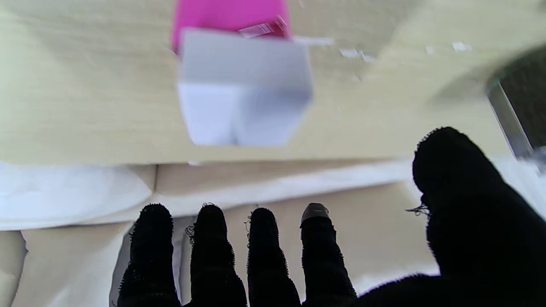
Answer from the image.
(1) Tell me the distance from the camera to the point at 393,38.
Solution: Roughly 24.5 cm.
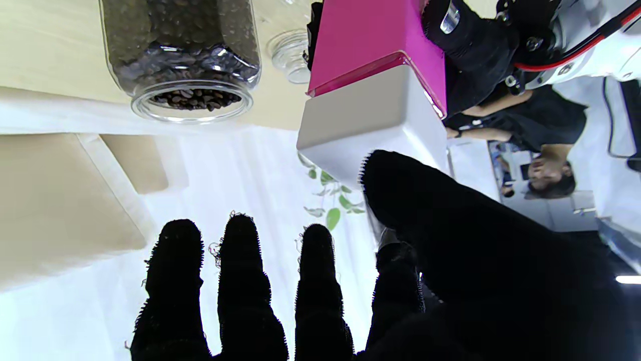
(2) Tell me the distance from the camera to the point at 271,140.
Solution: Roughly 87.9 cm.
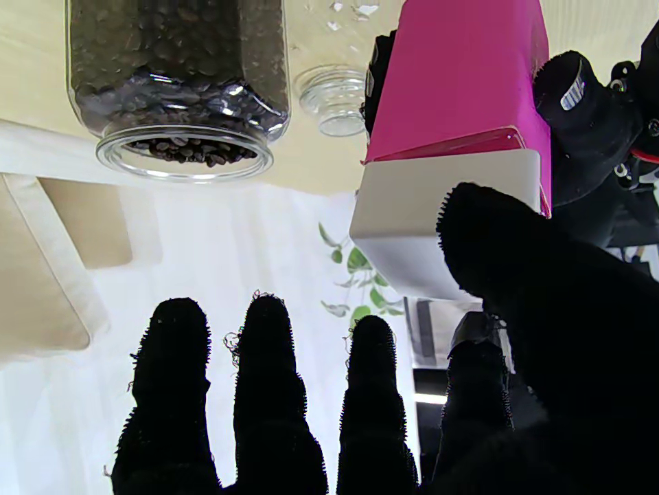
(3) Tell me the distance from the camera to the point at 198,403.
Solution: Roughly 10.5 cm.
